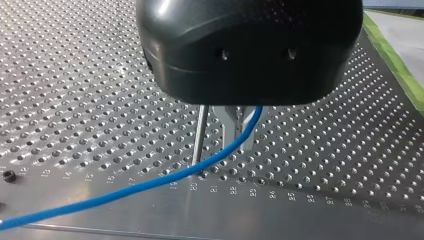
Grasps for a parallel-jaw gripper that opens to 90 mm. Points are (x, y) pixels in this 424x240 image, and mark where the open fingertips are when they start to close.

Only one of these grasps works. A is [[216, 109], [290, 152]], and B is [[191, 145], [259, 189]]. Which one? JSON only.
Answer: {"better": "B", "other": "misses"}

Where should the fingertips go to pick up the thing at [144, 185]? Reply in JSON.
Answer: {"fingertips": [[183, 132], [263, 184]]}

